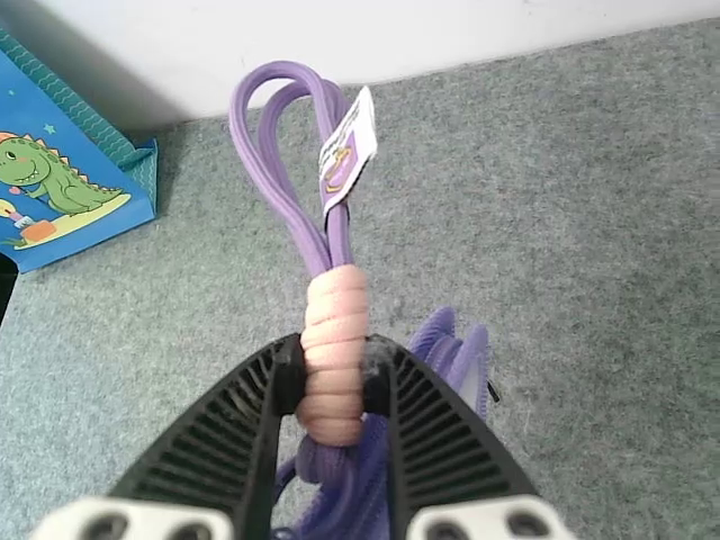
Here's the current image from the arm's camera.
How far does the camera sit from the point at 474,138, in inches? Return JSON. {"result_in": 13.2}
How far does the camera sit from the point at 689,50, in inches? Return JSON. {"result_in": 11.1}
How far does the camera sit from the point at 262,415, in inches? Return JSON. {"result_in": 4.0}
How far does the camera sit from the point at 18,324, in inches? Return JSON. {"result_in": 19.0}
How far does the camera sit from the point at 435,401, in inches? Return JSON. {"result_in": 4.1}
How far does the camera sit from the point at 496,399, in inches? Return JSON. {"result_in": 11.1}
